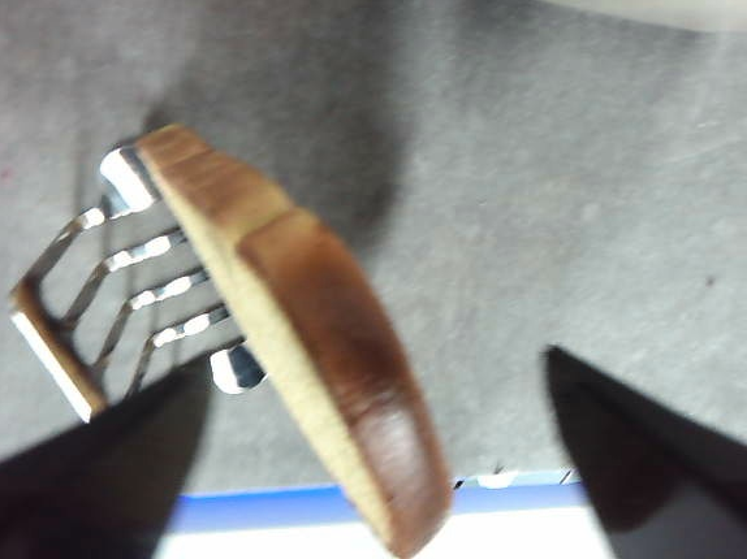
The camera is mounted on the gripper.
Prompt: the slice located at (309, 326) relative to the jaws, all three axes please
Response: 1.2 centimetres to the left, 2.3 centimetres up, 2.5 centimetres back.

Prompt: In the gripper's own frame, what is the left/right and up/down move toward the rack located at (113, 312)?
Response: 10.8 centimetres to the left, 3.7 centimetres down.

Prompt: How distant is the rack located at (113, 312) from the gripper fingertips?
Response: 15.3 centimetres.

